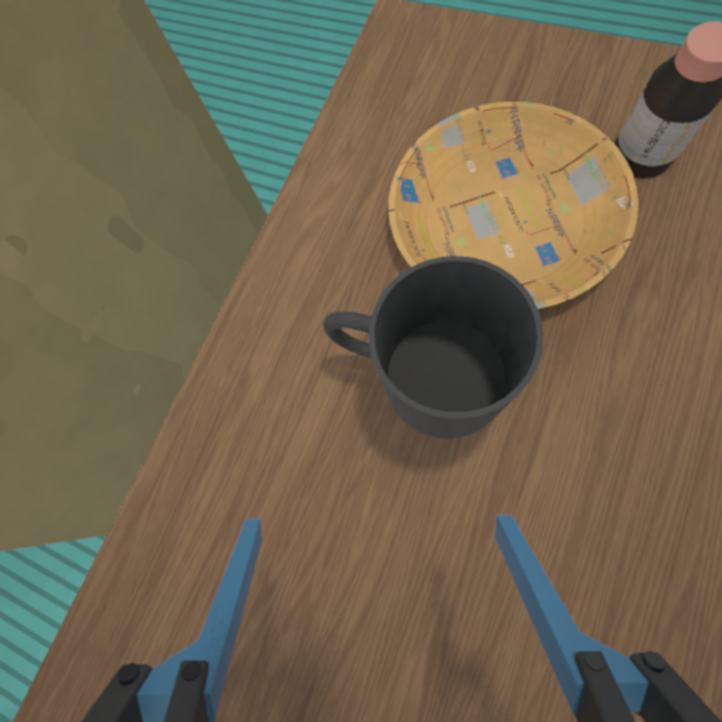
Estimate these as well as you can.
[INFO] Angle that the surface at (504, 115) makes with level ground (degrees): 46
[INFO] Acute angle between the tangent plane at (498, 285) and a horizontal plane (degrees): 90
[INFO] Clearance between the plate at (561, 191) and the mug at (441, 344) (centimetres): 0.5
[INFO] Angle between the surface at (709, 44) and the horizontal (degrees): 0
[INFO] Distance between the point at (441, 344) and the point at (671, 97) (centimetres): 21.1
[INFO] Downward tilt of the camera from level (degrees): 72
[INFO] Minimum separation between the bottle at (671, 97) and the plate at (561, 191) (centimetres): 0.8
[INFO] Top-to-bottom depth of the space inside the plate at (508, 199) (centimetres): 2.1
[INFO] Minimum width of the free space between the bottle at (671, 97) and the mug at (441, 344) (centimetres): 16.9
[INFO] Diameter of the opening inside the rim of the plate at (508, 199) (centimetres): 16.7
